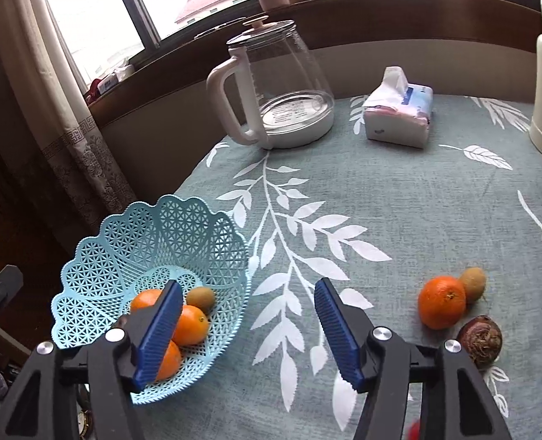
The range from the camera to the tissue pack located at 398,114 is 29 centimetres.
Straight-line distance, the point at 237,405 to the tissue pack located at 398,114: 37 centimetres.
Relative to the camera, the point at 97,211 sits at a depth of 94 centimetres.
